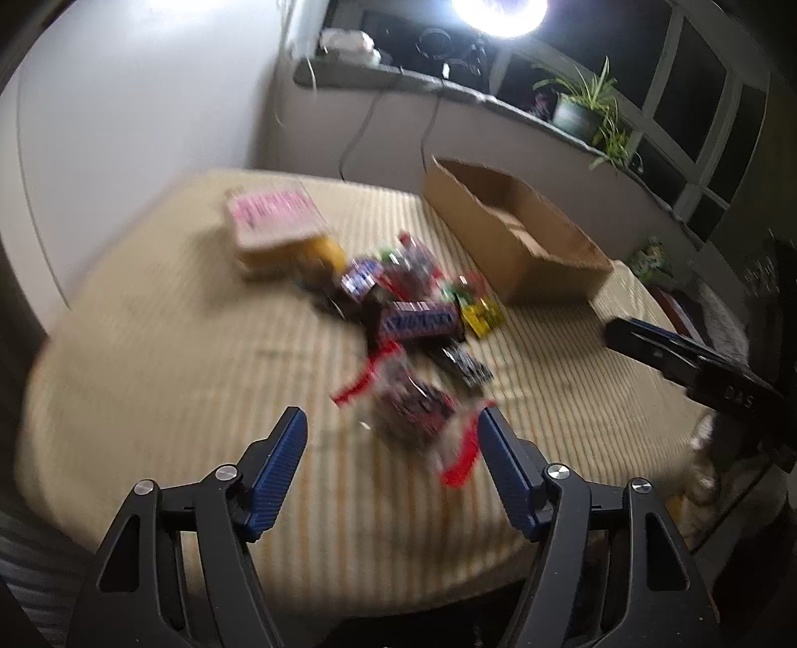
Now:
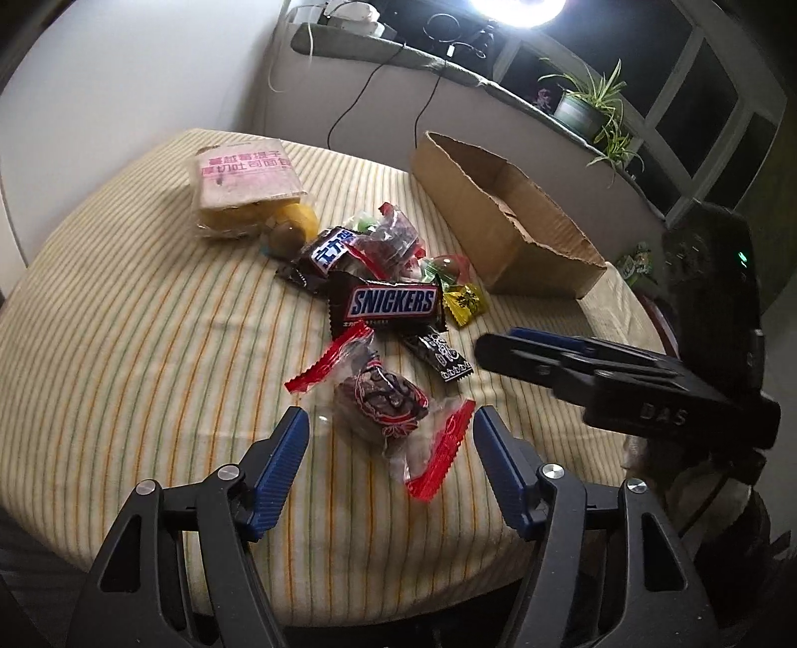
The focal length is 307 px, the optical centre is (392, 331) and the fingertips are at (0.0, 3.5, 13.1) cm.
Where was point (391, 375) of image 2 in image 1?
[421, 383]
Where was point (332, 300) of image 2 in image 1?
[364, 324]
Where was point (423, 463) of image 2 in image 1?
[454, 457]
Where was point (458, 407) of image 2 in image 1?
[481, 408]
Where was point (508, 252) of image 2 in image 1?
[519, 267]
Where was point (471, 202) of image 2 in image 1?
[481, 222]
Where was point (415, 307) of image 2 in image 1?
[438, 324]
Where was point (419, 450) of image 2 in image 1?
[450, 447]
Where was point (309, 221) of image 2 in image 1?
[336, 254]
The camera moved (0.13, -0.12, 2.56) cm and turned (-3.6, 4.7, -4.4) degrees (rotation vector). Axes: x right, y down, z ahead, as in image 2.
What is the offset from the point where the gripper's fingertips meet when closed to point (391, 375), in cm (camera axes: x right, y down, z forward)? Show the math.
Same point in image 1: (421, 383)
Lens distortion: too large to triangulate
Depth by eye ~ 13.6 cm
Right of the camera = (x - centre x) * depth / focal length = (391 - 392) * 13.6 / 307 = 0.0 cm
Down from the camera = (y - centre y) * depth / focal length = (375 - 331) * 13.6 / 307 = 1.9 cm
Offset = (right, down, depth) - fingertips = (0.0, 1.9, 13.6) - (0.0, 3.5, 13.1) = (0.0, -1.6, 0.5) cm
Would the fingertips close on that exact spot? maybe
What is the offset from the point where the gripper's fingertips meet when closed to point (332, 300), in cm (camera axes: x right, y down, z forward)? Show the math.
Same point in image 1: (364, 324)
Lens distortion: small
With the camera's turn undone = (364, 324) rotated by (3.6, -4.7, 4.4) degrees = (340, 301)
Disparity in x = 340 - 332 = 8 px, too small to triangulate
Depth by eye ~ 17.5 cm
Right of the camera = (x - centre x) * depth / focal length = (332 - 392) * 17.5 / 307 = -3.4 cm
Down from the camera = (y - centre y) * depth / focal length = (300 - 331) * 17.5 / 307 = -1.8 cm
Offset = (right, down, depth) - fingertips = (-3.4, -1.8, 17.5) - (0.0, 3.5, 13.1) = (-3.4, -5.3, 4.4) cm
Would the fingertips close on that exact spot? no
